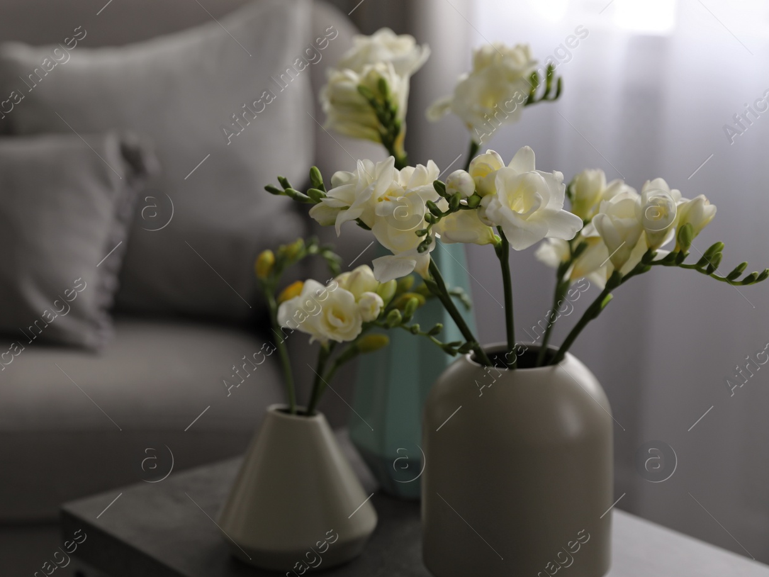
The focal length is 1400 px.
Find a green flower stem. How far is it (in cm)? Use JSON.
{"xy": [508, 292], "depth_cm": 84.6}
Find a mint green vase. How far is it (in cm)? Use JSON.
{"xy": [405, 387], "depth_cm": 102.1}
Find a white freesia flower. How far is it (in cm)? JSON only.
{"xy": [489, 90], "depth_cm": 90.0}
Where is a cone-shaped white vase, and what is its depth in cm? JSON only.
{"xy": [296, 498], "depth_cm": 91.5}
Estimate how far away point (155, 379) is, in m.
1.365
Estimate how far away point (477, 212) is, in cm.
77.2
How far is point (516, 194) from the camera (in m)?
0.766
